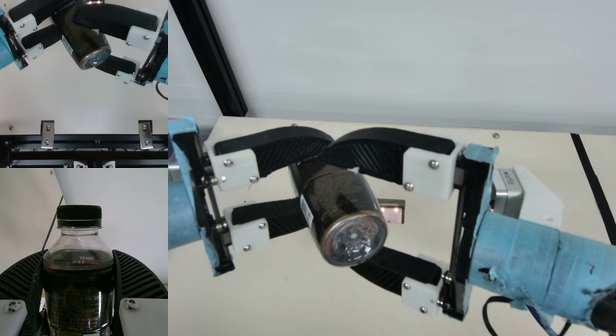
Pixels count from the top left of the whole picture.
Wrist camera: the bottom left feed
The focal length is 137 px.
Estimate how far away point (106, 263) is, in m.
0.10
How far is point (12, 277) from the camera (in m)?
0.09
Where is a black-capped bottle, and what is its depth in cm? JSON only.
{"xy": [77, 290], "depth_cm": 9.3}
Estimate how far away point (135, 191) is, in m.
0.52
